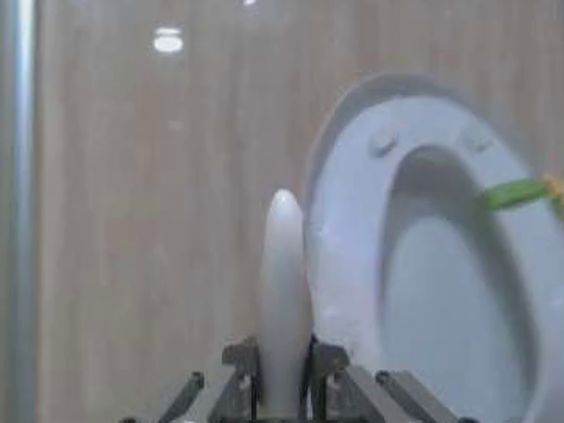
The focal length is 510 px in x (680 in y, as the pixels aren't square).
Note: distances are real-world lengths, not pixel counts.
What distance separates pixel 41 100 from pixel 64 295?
27.5cm

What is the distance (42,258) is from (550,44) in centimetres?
109.3

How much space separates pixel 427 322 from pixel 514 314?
110 millimetres

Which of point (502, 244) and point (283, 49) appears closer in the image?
point (502, 244)

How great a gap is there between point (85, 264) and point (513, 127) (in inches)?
34.87

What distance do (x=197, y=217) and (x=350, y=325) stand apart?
43.3 cm

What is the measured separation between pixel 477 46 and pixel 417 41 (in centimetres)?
13.4

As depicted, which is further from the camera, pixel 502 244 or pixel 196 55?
pixel 196 55

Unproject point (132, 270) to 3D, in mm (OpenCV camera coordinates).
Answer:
(-274, 81, 917)

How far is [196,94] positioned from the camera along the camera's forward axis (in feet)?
3.19

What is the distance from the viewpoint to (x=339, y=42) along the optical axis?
3.398 ft

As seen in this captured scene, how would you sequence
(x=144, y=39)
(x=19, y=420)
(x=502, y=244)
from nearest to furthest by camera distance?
(x=502, y=244)
(x=19, y=420)
(x=144, y=39)

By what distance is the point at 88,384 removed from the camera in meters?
0.88

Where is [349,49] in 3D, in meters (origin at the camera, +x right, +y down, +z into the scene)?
(0.135, -0.248, 1.038)

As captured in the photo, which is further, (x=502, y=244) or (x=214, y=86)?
(x=214, y=86)

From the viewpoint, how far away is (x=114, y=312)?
35.56 inches

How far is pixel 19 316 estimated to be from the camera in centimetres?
87.5

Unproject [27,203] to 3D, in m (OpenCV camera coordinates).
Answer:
(-0.460, -0.011, 0.899)

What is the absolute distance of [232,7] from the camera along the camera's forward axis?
3.292ft

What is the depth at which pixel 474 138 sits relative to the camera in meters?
0.70

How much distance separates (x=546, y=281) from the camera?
651 mm

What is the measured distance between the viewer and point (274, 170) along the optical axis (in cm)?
98.5

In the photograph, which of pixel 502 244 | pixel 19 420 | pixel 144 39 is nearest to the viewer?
pixel 502 244
